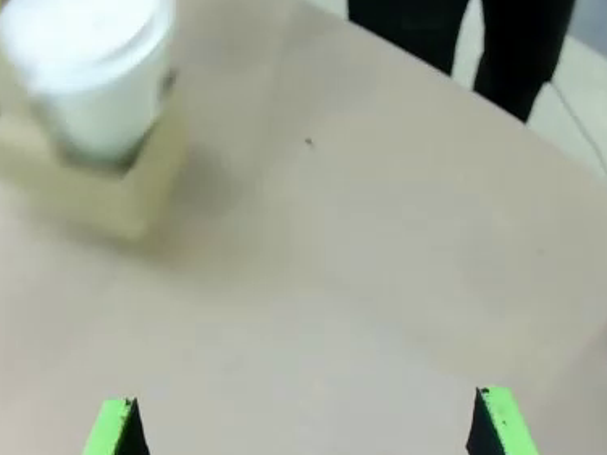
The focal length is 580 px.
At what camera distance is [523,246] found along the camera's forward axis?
1.450 feet

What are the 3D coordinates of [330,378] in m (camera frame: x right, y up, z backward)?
(0.019, -0.107, -0.409)

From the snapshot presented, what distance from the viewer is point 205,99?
0.536 m

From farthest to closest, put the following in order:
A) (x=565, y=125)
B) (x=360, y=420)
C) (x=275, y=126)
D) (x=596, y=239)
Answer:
(x=565, y=125) > (x=275, y=126) > (x=596, y=239) > (x=360, y=420)

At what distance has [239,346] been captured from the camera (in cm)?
42.6

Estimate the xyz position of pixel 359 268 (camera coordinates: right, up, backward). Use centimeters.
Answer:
(4.2, -3.1, -44.6)

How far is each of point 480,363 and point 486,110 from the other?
0.744 ft

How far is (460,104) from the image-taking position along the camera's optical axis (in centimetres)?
50.8

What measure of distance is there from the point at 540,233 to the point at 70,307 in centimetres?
38.4

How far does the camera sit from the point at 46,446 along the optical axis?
401mm

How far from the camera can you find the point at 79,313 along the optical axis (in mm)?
448

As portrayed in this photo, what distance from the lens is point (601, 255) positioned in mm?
432

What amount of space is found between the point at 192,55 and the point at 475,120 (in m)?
0.279

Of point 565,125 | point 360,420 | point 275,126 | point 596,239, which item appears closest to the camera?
point 360,420

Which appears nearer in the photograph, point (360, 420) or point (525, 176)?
point (360, 420)

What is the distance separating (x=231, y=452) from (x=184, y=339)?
9.3cm

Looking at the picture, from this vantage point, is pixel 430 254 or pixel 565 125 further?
pixel 565 125

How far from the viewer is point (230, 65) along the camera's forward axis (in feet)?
1.809

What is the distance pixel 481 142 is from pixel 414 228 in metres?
0.103

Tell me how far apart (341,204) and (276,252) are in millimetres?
65

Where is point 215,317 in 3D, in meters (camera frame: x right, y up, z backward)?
(-0.066, -0.068, -0.438)

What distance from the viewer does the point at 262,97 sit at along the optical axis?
1.738 feet

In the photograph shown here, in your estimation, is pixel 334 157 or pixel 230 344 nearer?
pixel 230 344
